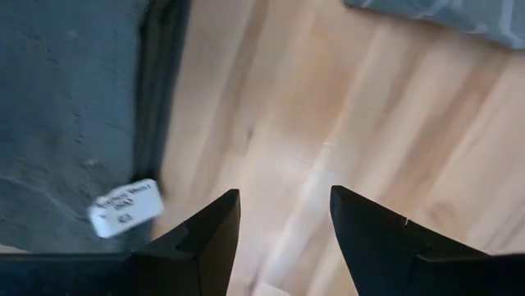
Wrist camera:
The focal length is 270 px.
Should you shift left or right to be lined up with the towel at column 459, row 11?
Right.
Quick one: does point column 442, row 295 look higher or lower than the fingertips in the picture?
Lower.
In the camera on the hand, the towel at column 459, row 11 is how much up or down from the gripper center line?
Up by 8.3 centimeters.
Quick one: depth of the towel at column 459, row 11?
About 18.0 centimeters.
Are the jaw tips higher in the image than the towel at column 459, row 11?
No.
